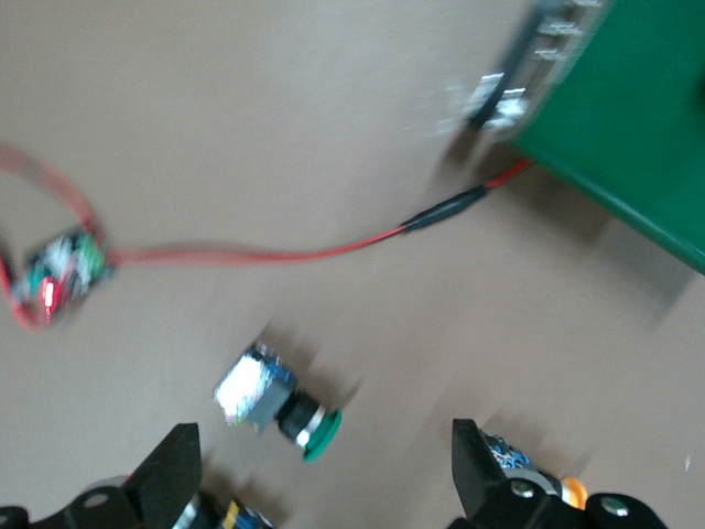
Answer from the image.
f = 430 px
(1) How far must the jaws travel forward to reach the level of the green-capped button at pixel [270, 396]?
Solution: around 9.8 cm
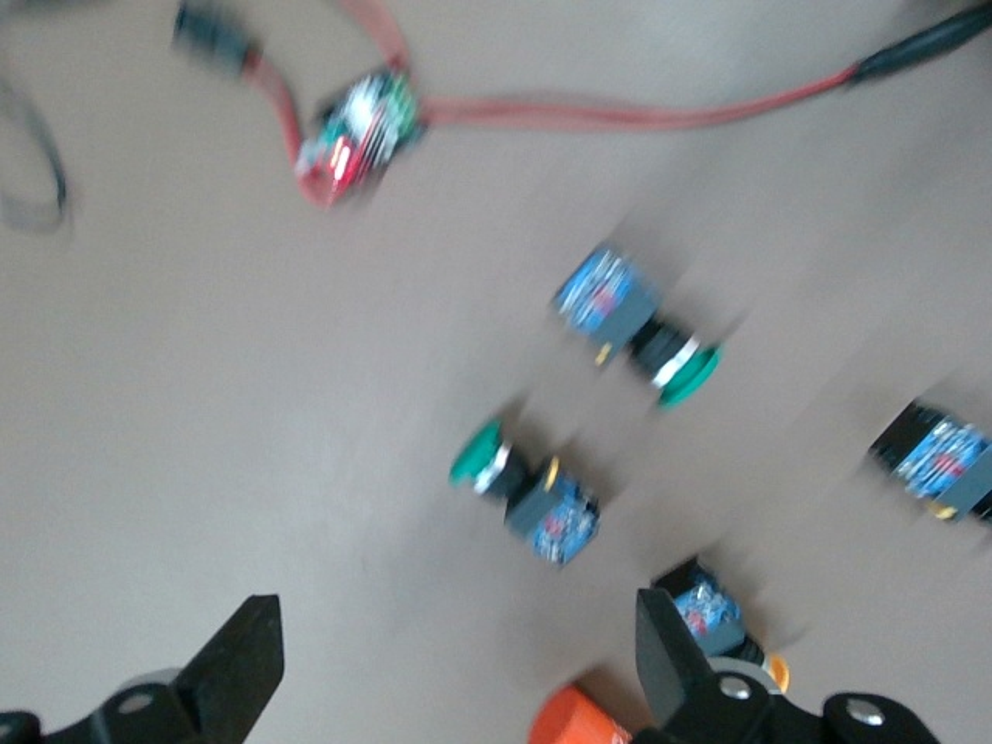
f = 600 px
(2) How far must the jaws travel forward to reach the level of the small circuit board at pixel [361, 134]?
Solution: around 13.4 cm
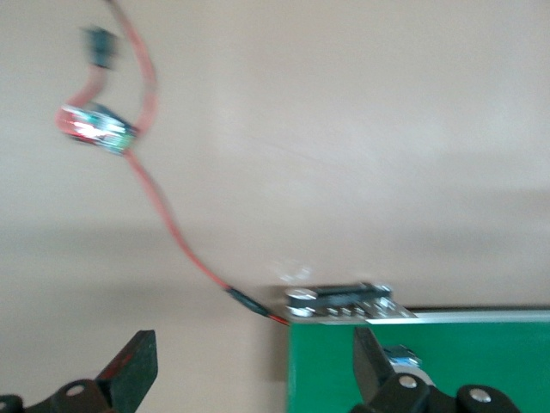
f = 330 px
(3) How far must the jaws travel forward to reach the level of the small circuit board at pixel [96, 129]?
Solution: around 19.5 cm
